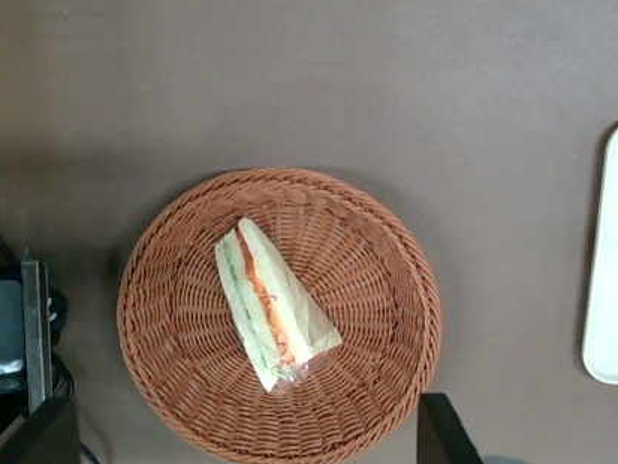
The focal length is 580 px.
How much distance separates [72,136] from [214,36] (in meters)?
0.17

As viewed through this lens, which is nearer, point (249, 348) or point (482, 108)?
point (249, 348)

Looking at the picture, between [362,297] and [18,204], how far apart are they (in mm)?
346

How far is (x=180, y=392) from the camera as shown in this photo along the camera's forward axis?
1.880 ft

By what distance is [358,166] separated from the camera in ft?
1.78

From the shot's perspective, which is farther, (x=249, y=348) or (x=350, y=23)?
(x=350, y=23)

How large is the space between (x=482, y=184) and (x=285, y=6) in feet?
0.80

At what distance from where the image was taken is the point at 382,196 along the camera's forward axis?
0.55m

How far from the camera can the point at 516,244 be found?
0.56m

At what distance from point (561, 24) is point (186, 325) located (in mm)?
448

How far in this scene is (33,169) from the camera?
22.00 inches

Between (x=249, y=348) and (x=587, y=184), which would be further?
(x=587, y=184)

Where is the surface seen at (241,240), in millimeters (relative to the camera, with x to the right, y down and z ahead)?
(-59, 7, 519)

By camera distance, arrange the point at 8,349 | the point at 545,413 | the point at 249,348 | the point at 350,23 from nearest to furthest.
the point at 249,348 < the point at 350,23 < the point at 8,349 < the point at 545,413

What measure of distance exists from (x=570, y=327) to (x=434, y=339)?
0.16 m

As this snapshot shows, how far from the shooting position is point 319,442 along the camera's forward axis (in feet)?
1.88

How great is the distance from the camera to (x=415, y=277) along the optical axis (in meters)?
0.51

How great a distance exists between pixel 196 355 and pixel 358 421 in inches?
6.76

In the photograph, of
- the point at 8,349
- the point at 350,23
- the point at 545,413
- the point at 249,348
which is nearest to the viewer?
the point at 249,348

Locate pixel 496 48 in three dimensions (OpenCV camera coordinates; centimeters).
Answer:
(16.7, -16.4, 50.8)

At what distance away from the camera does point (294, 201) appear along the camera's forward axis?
535 mm

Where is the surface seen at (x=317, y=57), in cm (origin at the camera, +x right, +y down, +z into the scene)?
(0.8, -15.8, 51.8)

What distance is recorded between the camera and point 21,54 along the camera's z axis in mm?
531
